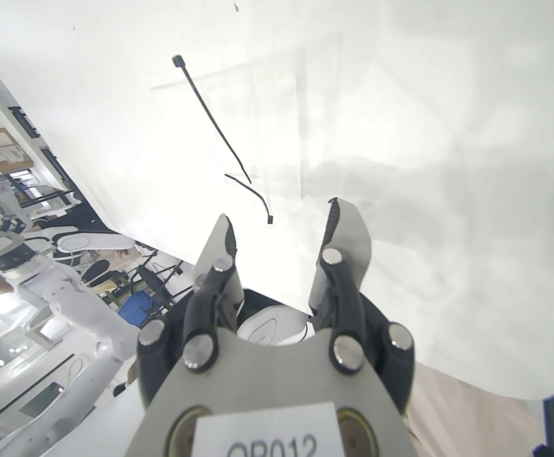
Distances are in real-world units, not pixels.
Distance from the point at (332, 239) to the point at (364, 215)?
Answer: ~60 millimetres
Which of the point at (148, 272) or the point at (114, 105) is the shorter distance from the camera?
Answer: The point at (114, 105)
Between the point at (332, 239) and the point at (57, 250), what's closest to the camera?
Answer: The point at (332, 239)
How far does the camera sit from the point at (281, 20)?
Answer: ~107 millimetres
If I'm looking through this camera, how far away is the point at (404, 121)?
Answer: ~102 millimetres
